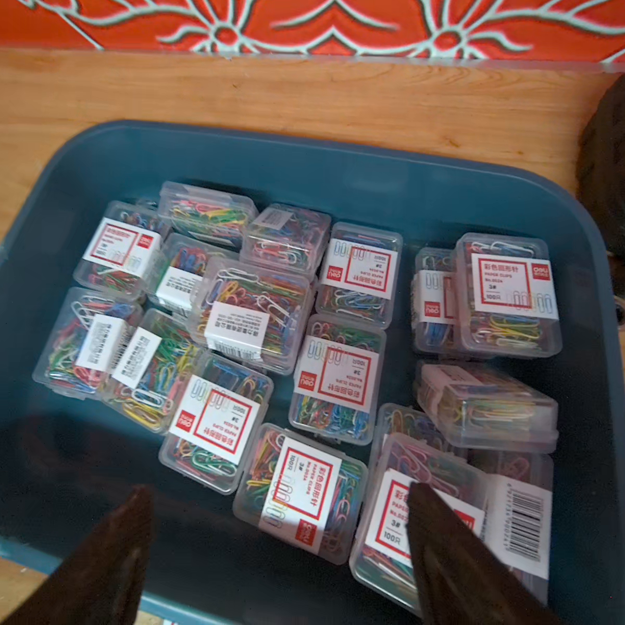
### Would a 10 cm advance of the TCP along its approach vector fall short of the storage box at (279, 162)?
yes

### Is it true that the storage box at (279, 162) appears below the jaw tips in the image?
no

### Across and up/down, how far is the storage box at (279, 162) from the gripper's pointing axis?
left: 0.4 cm and up: 6.2 cm

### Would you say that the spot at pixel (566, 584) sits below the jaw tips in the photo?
yes

